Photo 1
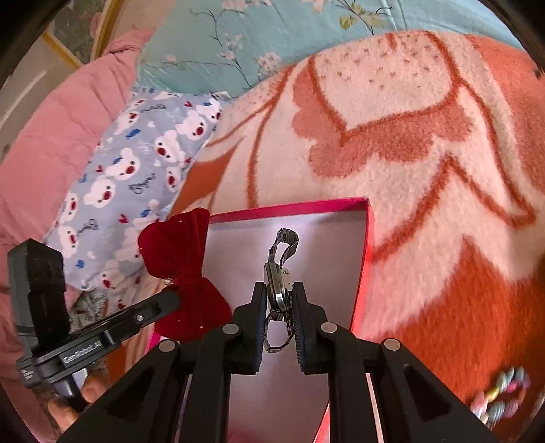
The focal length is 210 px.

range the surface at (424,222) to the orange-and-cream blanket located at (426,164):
5.7 centimetres.
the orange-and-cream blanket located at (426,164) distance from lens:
14.0 centimetres.
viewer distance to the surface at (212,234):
25.7 centimetres.
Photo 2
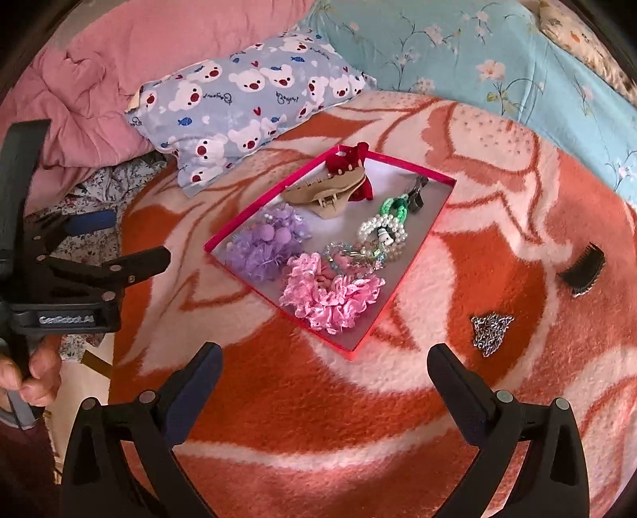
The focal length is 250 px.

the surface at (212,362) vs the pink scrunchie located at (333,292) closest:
The surface at (212,362).
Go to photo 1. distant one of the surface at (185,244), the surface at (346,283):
The surface at (185,244).
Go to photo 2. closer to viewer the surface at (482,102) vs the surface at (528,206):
The surface at (528,206).
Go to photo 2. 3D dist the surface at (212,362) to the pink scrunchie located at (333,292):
11.8 centimetres.
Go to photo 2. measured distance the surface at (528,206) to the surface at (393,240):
26.9 centimetres.
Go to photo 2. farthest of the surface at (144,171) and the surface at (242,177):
The surface at (144,171).
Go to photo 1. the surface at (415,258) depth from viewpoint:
12.1 centimetres.
